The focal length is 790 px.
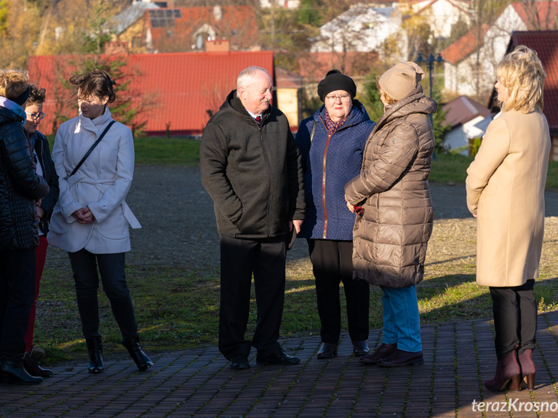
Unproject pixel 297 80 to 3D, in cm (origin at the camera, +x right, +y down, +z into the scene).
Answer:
(134, -912, 5599)

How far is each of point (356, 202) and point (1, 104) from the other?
2245 millimetres

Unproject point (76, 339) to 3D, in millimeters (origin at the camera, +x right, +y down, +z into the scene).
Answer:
(-1660, 1065, 6439)

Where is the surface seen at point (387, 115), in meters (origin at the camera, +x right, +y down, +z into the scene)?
(0.66, -0.57, 4.85)

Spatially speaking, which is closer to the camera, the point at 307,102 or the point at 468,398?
the point at 468,398

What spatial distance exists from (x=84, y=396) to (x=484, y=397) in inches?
89.4

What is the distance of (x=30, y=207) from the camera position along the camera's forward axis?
190 inches

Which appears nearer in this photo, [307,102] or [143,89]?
[143,89]

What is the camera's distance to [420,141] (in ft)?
15.8

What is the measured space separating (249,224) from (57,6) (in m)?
70.5

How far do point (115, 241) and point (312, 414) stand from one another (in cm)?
185

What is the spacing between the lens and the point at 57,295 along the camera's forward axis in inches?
326

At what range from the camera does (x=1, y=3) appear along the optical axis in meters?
57.4

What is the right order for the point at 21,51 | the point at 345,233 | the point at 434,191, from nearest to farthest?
the point at 345,233
the point at 434,191
the point at 21,51

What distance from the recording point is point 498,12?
2863 inches

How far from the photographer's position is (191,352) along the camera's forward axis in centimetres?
589

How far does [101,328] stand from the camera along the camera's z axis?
6780mm

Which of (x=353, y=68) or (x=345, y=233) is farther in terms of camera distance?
(x=353, y=68)

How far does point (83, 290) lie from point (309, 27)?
76.9m

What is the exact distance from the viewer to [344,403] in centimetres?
424

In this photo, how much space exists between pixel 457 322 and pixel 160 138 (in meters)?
23.6

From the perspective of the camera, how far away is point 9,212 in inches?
185

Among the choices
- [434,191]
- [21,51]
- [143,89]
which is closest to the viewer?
[434,191]
